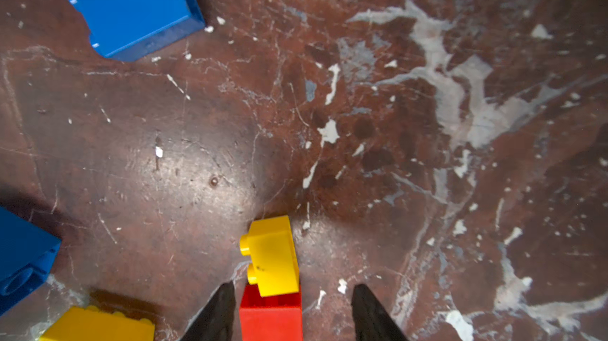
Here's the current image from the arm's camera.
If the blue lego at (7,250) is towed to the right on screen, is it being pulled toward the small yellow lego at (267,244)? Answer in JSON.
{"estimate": "yes"}
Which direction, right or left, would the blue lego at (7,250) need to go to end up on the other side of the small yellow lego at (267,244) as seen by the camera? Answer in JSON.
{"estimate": "right"}
